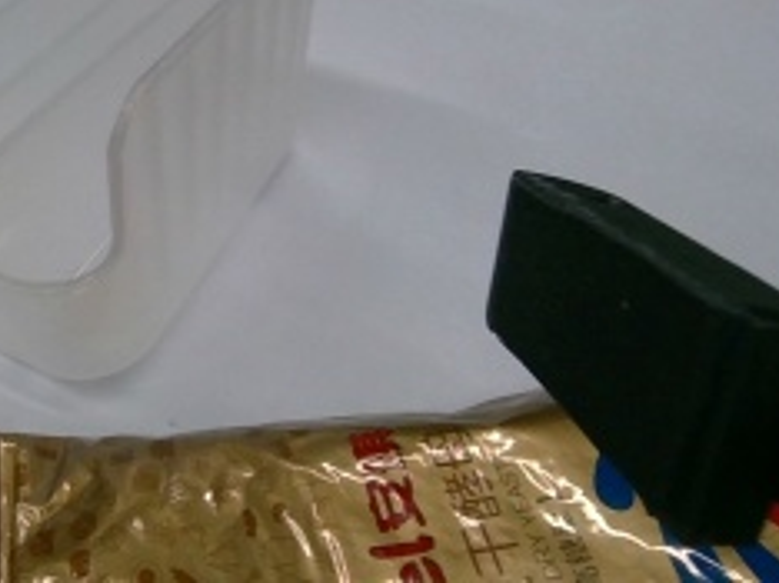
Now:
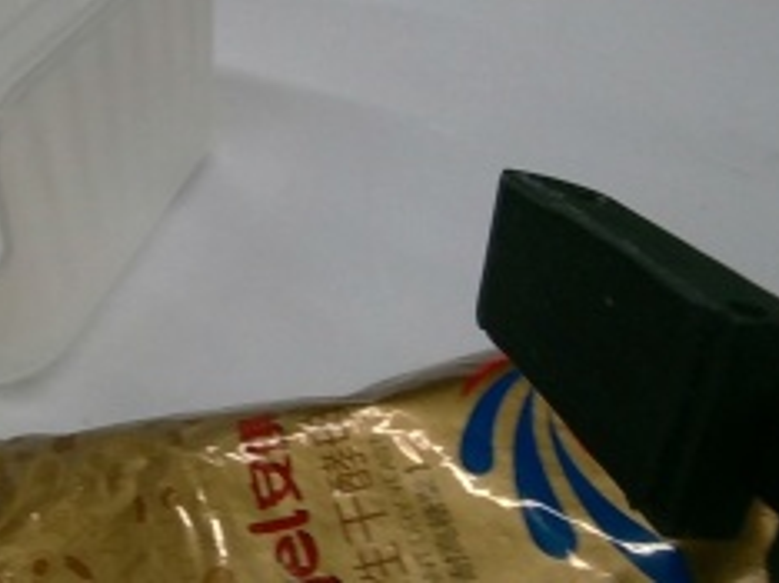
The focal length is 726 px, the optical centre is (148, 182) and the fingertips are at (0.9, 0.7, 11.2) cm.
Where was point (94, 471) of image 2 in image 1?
[199, 480]
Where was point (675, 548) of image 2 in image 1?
out of view
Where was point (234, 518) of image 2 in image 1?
[353, 539]
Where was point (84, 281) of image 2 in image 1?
[176, 278]
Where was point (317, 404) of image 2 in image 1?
[432, 422]
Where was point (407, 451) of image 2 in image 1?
[536, 480]
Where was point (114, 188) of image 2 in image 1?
[212, 183]
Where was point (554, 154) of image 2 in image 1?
[650, 165]
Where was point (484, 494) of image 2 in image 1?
[625, 533]
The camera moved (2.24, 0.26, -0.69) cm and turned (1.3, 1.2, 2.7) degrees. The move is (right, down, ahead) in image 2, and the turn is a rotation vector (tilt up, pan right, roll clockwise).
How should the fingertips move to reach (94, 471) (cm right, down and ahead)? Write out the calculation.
In image 1: (199, 480)
Lens distortion: small
Without the rotation = (199, 480) rotated by (-1.3, -1.2, -2.7) degrees = (199, 497)
Parallax in x = 199 - 94 = 105 px
Pixels from centre = 199 - 148 = 51 px
Depth = (focal length * move right - pixels from centre * move ahead) / parallax = (726 * 2.24 - 51 * (-0.69)) / 105 = (1626.24 - (-35.19)) / 105 = 1661.43 / 105 = 15.8 cm
Right of the camera = (x - centre x) * depth / focal length = (94 - 148) * 15.8 / 726 = -1.2 cm
Down from the camera = (y - centre y) * depth / focal length = (471 - 182) * 15.8 / 726 = 6.3 cm
From the fingertips = (right, down, depth) - fingertips = (-1.2, 6.3, 15.8) - (0.9, 0.7, 11.2) = (-2.1, 5.6, 4.6) cm
Between the fingers? no
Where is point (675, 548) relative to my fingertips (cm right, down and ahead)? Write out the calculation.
In image 1: out of view, so can't triangulate
Estimated depth ~ 12.4 cm
Right of the camera = (x - centre x) * depth / focal length = (675 - 148) * 12.4 / 726 = 9.0 cm
Down from the camera = (y - centre y) * depth / focal length = (548 - 182) * 12.4 / 726 = 6.3 cm
From the fingertips = (right, down, depth) - fingertips = (9.0, 6.3, 12.4) - (0.9, 0.7, 11.2) = (8.1, 5.6, 1.2) cm
Between the fingers? no
